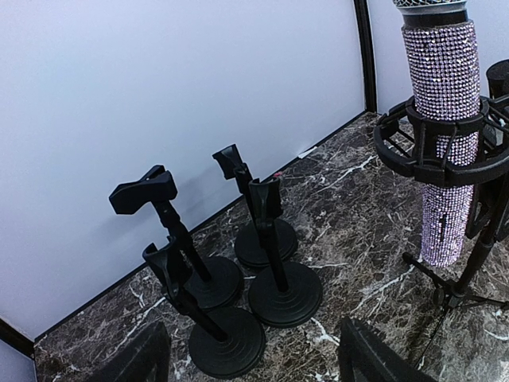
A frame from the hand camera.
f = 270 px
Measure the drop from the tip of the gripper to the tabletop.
The tips are 10.6 inches up.

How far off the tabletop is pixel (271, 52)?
Its height is 10.4 inches.

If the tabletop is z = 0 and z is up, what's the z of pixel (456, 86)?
Its height is 12.6 inches.

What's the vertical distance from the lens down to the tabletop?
It's 14.4 inches up.

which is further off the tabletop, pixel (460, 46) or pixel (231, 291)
Pixel (460, 46) is higher.

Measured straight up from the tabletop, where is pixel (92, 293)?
It's 0.0 inches up.

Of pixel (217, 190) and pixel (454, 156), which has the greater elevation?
It's pixel (454, 156).

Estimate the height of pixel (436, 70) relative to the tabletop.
It's 12.8 inches up.

